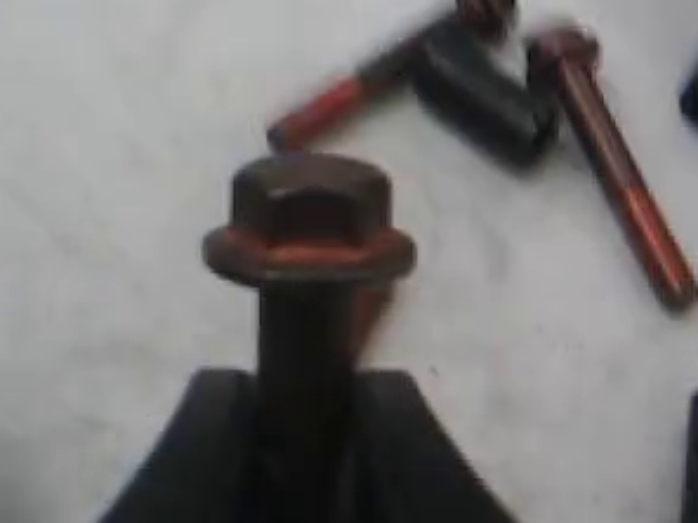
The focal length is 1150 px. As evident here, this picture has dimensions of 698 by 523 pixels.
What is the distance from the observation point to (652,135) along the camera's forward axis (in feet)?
0.956

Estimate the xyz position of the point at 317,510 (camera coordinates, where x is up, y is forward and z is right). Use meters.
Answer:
(-0.022, 0.107, -0.003)

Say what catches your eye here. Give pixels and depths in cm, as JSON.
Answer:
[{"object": "bolt", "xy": [305, 224], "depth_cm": 10.3}]

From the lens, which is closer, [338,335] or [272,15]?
[338,335]

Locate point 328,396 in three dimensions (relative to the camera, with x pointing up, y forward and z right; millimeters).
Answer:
(-12, 107, -2)

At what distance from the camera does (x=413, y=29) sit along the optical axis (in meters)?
0.295

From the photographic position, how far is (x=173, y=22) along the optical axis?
30.6 cm

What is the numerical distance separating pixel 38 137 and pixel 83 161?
0.046ft

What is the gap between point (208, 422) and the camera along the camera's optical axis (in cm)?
10.4

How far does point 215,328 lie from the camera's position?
0.267 meters

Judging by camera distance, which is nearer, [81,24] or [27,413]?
[27,413]

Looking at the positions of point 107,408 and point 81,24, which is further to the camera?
point 81,24

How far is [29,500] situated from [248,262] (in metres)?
0.165

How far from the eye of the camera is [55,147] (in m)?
0.288

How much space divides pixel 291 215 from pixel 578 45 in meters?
0.200

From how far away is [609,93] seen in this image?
297 mm

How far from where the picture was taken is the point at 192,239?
277 mm

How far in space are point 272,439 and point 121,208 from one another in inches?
7.13
